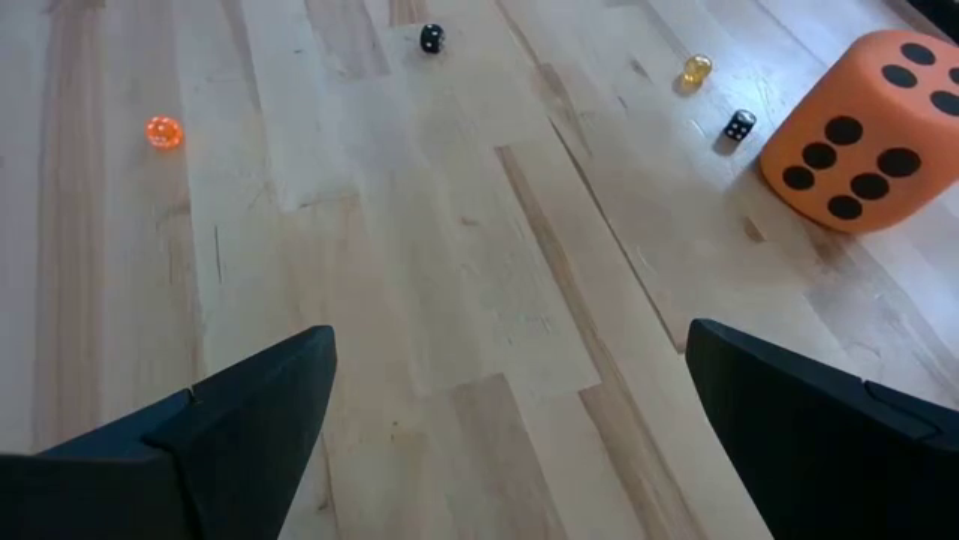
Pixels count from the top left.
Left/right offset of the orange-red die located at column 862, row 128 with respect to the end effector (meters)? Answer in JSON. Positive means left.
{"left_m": -0.190}

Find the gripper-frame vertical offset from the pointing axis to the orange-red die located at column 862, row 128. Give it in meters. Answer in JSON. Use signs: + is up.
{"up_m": 0.035}

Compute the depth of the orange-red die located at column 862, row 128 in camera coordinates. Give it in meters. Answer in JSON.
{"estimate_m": 0.251}

